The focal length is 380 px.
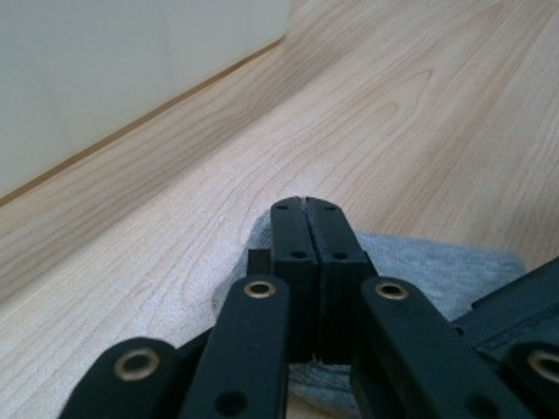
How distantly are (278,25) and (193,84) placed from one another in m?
0.07

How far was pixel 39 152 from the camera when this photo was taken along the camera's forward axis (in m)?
0.14

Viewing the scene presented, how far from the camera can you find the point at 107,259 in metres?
0.13

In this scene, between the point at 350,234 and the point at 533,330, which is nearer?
the point at 533,330

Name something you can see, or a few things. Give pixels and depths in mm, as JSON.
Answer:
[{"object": "grey cloth", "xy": [446, 266], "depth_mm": 119}]

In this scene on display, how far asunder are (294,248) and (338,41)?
212 millimetres

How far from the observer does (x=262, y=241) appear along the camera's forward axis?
0.461 ft

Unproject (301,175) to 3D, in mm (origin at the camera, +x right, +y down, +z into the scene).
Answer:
(9, -15, 167)

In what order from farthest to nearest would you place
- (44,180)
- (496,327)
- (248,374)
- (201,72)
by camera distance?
(201,72), (44,180), (496,327), (248,374)

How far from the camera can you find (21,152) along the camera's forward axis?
0.14 meters

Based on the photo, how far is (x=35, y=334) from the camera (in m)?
0.11

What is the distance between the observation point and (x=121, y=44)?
147 mm

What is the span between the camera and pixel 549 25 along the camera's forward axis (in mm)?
293

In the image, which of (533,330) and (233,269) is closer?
(533,330)

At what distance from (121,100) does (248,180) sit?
0.217 feet

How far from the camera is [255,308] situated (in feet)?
0.22

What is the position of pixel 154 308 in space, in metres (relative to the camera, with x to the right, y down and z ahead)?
(-0.041, 0.032, 0.122)

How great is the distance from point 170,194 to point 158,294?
4.5 centimetres
